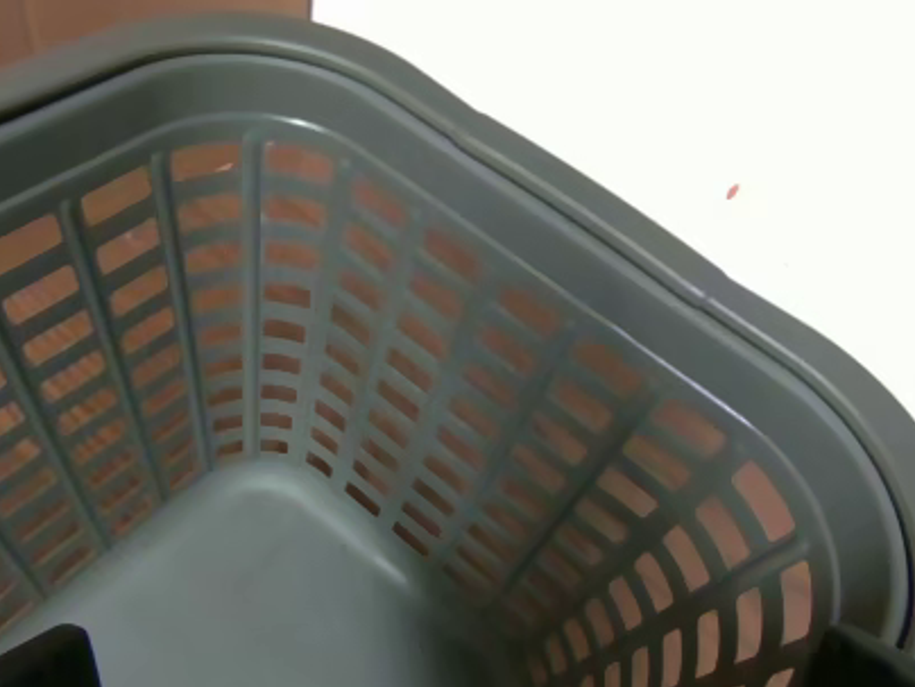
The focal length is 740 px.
Which side of the fingers is the grey basket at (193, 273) on, and how far over?
(A) left by 9.8 cm
(B) right by 9.8 cm
A
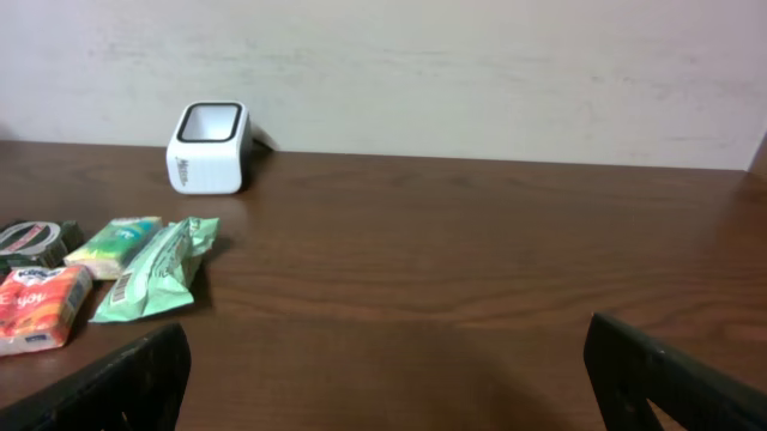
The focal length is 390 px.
Which side of the fingers is the teal packet at (150, 289) on, and how far over?
(A) left by 17.8 cm
(B) right by 17.8 cm
A
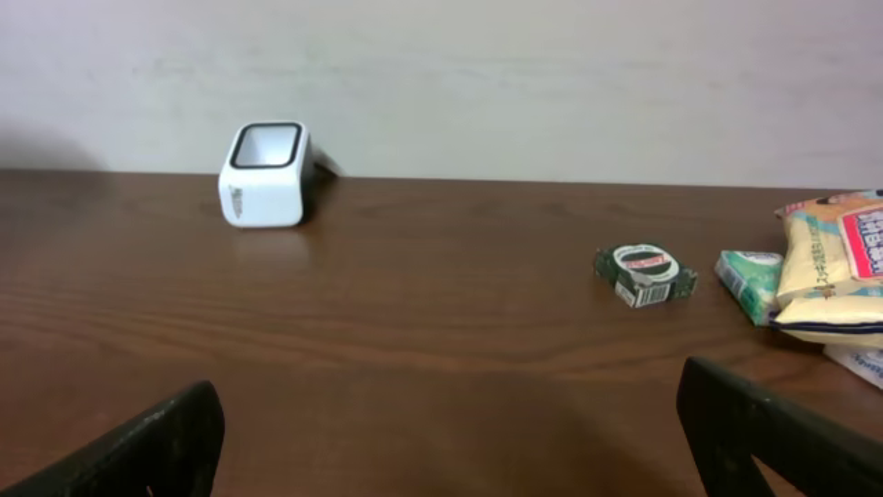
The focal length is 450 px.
Which side of the fingers is the small green box at (649, 278) on, and how far over?
(A) right by 17.7 cm
(B) left by 17.7 cm
A
